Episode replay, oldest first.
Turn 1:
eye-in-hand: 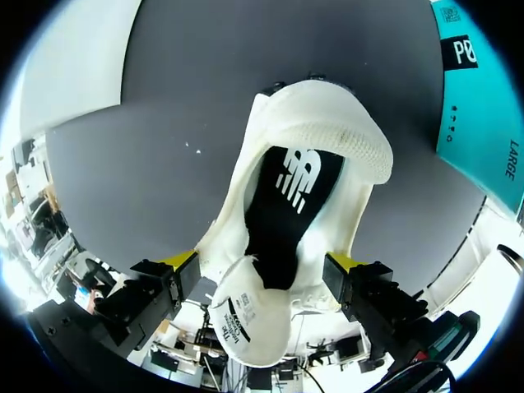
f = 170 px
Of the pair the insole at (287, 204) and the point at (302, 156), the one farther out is the insole at (287, 204).
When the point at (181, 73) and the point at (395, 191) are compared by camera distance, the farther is the point at (395, 191).
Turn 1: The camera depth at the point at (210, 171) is 17.5 centimeters.
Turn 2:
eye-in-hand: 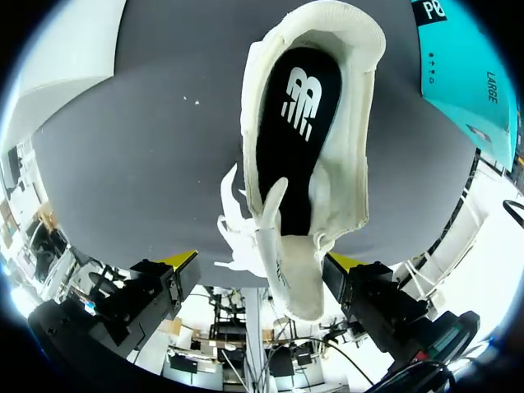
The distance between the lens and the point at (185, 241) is 25.1 centimeters.
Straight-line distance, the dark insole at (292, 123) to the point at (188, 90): 10.9 centimeters.
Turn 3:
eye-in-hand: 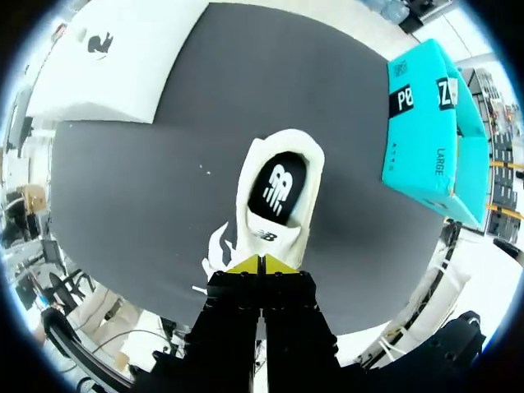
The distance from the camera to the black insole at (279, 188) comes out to 21.4 centimeters.
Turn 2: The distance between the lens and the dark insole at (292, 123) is 13.3 centimeters.
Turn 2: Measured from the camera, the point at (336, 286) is 8.2 centimeters away.
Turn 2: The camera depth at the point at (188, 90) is 14.1 centimeters.
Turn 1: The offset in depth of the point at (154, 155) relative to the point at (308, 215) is 2.7 centimeters.
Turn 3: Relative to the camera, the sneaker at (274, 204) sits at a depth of 21.9 centimeters.
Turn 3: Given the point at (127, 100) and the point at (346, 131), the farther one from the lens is the point at (346, 131).
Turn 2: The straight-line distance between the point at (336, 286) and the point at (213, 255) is 23.0 centimeters.
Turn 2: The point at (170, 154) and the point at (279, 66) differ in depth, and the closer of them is the point at (279, 66).
